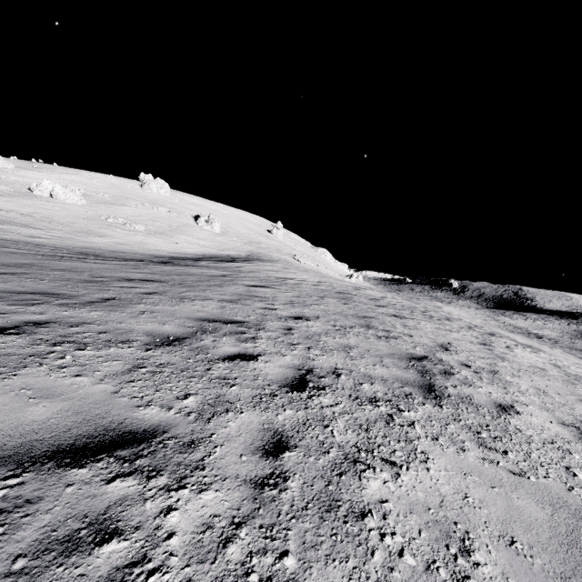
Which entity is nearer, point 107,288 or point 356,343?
point 356,343

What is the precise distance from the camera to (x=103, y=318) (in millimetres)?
5109

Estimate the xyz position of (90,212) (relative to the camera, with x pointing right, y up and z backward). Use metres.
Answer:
(-30.60, 12.00, -44.41)

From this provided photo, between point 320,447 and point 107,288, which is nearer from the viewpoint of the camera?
point 320,447

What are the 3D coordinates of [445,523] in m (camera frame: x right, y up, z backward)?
(1.10, -1.66, -2.08)

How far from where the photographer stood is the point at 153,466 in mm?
2068

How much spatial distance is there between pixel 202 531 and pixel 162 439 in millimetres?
876

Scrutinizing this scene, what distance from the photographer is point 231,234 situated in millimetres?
65250

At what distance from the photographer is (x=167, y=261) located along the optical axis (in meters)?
21.5

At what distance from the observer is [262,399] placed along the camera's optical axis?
130 inches

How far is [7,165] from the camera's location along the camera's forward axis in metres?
54.9

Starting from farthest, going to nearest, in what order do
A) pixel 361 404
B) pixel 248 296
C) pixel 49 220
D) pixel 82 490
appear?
pixel 49 220
pixel 248 296
pixel 361 404
pixel 82 490

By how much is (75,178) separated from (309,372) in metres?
76.2

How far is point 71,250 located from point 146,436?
22.8 metres

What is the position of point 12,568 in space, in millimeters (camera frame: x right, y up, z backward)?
(-1285, -1281, -1342)

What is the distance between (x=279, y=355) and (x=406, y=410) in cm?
206

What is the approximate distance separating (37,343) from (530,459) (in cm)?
592

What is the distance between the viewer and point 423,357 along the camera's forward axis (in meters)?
6.39

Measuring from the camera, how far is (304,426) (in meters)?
2.92

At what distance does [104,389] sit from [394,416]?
10.5 ft

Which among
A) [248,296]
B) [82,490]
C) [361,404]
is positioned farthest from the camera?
[248,296]

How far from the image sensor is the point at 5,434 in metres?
2.11

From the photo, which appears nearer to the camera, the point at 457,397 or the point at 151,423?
the point at 151,423
